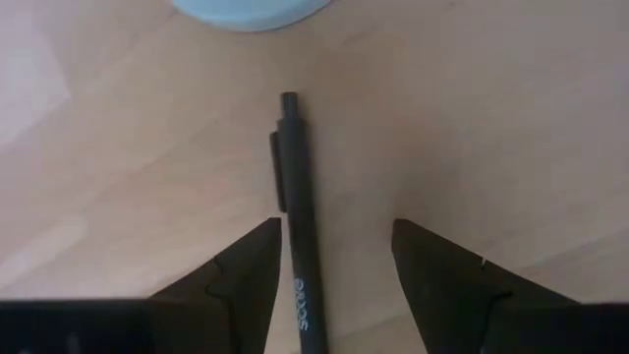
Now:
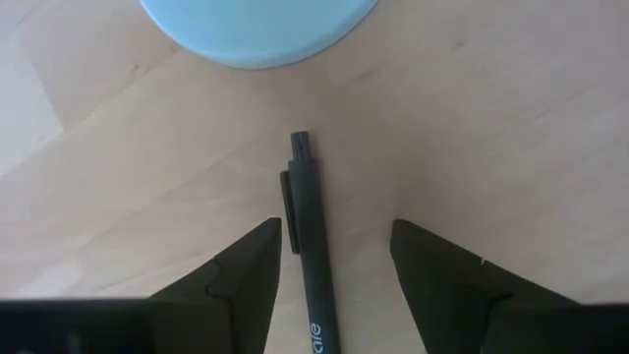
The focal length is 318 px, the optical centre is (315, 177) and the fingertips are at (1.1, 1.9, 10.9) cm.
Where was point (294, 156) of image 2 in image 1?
[283, 116]
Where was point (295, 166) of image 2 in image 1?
[284, 127]
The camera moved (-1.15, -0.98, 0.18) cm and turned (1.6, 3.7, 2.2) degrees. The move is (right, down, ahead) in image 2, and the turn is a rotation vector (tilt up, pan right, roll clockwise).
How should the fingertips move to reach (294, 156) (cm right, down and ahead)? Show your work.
In image 1: (283, 116)
Lens distortion: small
Corrected for the turn = (283, 116) rotated by (-1.6, -3.7, -2.2) degrees = (260, 126)
Parallax in x = 260 − 294 = -34 px
Pixels from centre = 260 − 315 = -55 px
Depth = (focal length × move right − pixels from centre × move ahead) / parallax = (318 × (-1.15) − (-55) × 0.18) / (-34) = (-365.7 − (-9.9)) / (-34) = -355.8 / (-34) = 10.5 cm
Right of the camera = (x − centre x) × depth / focal length = (294 − 315) × 10.5 / 318 = -0.7 cm
Down from the camera = (y − centre y) × depth / focal length = (156 − 177) × 10.5 / 318 = -0.7 cm
From the fingertips = (right, down, depth) − fingertips = (-0.7, -0.7, 10.5) − (1.1, 1.9, 10.9) = (-1.8, -2.6, -0.4) cm
Is that point where the fingertips would close? no
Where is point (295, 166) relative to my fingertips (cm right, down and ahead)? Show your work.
In image 1: (284, 127)
Lens distortion: small
Corrected for the turn = (284, 127) rotated by (-1.6, -3.7, -2.2) degrees = (262, 137)
Parallax in x = 262 − 295 = -33 px
Pixels from centre = 262 − 315 = -53 px
Depth = (focal length × move right − pixels from centre × move ahead) / parallax = (318 × (-1.15) − (-53) × 0.18) / (-33) = (-365.7 − (-9.54)) / (-33) = -356.16 / (-33) = 10.8 cm
Right of the camera = (x − centre x) × depth / focal length = (295 − 315) × 10.8 / 318 = -0.7 cm
Down from the camera = (y − centre y) × depth / focal length = (166 − 177) × 10.8 / 318 = -0.4 cm
From the fingertips = (right, down, depth) − fingertips = (-0.7, -0.4, 10.8) − (1.1, 1.9, 10.9) = (-1.8, -2.3, -0.1) cm
Is that point where the fingertips would close? no
